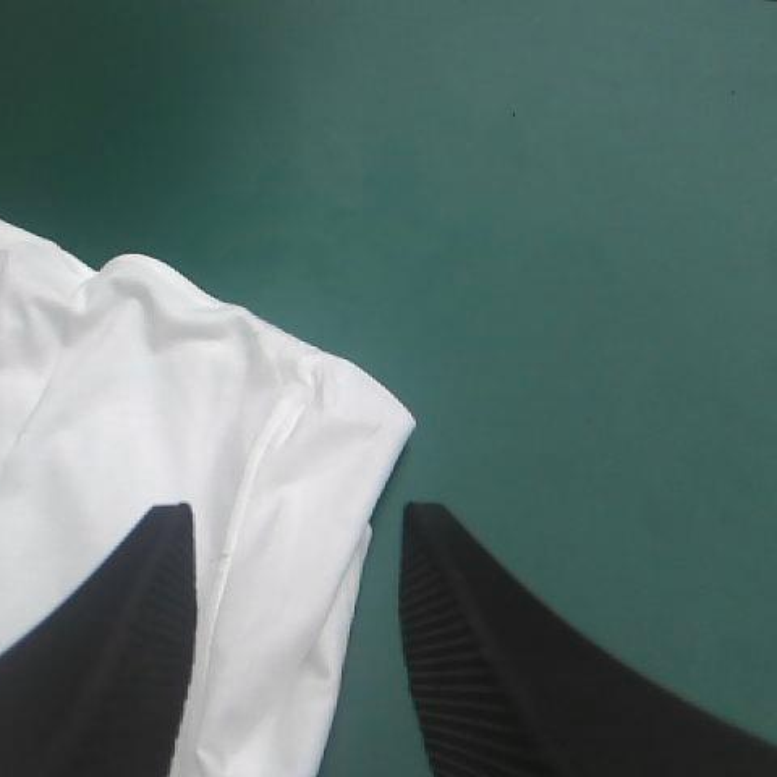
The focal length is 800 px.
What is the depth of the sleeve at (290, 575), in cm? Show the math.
Actual span ~ 5.7 cm
Edges: (223, 556), (354, 593)
Span in the image = sqrt((354 - 223)**2 + (593 - 556)**2) = 136 px
Distance from the camera = focal length * actual span / span in the image = 800 * 5.7 / 136 = 33.5 cm
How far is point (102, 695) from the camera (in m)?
0.072
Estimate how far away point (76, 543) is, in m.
0.349
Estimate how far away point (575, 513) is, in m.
0.361
